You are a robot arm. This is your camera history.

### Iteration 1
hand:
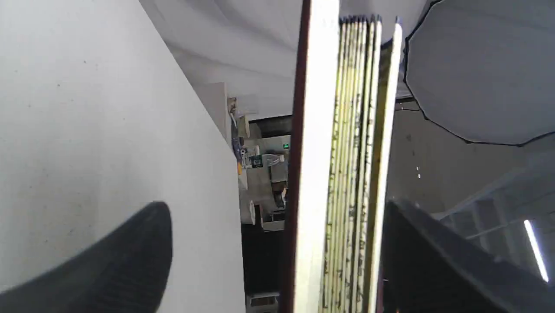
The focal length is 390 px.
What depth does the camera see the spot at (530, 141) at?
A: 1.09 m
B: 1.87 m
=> B: 1.87 m

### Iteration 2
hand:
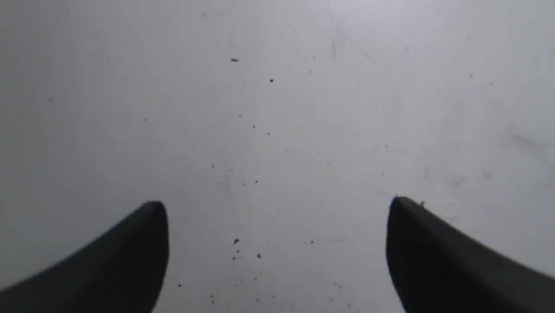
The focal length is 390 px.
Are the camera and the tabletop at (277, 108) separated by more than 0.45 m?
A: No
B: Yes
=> A: No
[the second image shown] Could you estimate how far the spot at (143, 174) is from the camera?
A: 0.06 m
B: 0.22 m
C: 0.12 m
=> B: 0.22 m
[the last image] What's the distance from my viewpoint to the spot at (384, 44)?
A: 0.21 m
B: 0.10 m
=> A: 0.21 m
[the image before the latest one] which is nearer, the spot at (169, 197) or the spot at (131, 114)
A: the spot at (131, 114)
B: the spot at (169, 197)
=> A: the spot at (131, 114)
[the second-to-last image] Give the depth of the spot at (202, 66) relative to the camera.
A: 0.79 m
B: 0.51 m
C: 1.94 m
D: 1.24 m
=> C: 1.94 m
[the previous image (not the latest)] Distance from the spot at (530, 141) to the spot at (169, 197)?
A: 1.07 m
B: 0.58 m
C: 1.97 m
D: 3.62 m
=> C: 1.97 m
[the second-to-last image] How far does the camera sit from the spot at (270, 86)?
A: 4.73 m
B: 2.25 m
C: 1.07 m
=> B: 2.25 m
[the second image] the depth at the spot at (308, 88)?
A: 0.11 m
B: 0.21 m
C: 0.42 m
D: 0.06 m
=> B: 0.21 m
